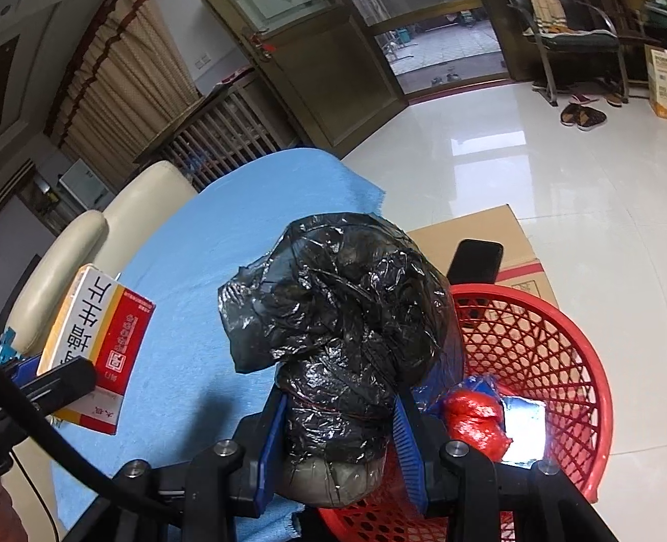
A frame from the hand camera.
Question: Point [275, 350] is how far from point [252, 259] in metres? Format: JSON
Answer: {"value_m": 0.310}

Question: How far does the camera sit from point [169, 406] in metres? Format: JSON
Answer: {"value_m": 0.288}

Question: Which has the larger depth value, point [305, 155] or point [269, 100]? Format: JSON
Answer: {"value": "point [269, 100]"}

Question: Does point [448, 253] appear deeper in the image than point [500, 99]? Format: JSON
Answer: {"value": false}

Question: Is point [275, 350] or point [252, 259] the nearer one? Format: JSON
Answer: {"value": "point [275, 350]"}

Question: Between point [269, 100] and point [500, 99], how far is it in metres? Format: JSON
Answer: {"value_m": 1.589}

